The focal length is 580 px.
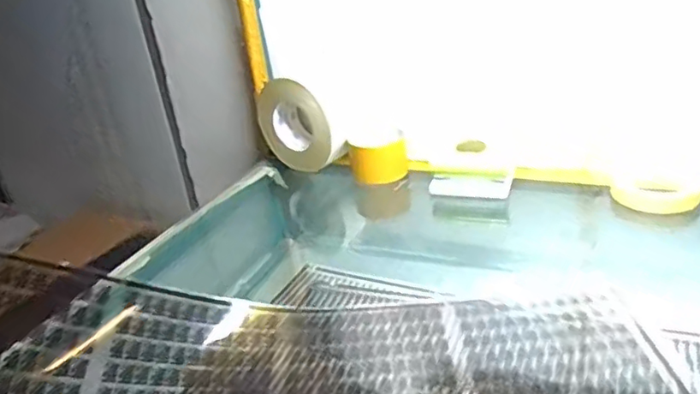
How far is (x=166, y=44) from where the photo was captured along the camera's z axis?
1085mm

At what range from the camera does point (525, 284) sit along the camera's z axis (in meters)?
0.885

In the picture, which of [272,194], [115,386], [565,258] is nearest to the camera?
[115,386]

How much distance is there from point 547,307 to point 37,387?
0.434 metres

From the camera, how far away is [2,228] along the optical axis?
1361 millimetres

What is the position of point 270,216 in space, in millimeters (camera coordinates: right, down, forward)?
(-135, 33, 990)

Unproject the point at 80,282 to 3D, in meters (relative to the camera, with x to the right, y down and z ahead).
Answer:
(-0.230, 0.072, 0.494)

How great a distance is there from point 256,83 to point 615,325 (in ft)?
1.954

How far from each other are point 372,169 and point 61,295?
45.1 centimetres

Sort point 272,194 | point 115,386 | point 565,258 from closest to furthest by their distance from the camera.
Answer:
1. point 115,386
2. point 565,258
3. point 272,194

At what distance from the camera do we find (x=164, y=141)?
125.1 centimetres

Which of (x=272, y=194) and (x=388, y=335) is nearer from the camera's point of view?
(x=388, y=335)

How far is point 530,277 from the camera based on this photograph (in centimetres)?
87.7

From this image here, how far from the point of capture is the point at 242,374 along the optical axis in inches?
19.46

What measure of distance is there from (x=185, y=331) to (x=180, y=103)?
764mm

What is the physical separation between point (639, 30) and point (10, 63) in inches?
42.34

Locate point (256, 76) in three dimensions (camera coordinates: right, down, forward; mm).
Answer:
(-141, -181, 873)

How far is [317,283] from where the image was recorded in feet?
1.988

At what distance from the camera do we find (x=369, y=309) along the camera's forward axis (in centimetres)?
55.4

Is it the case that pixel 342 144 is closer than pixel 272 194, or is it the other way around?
pixel 342 144

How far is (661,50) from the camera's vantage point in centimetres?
81.1

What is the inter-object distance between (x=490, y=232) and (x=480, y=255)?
50mm
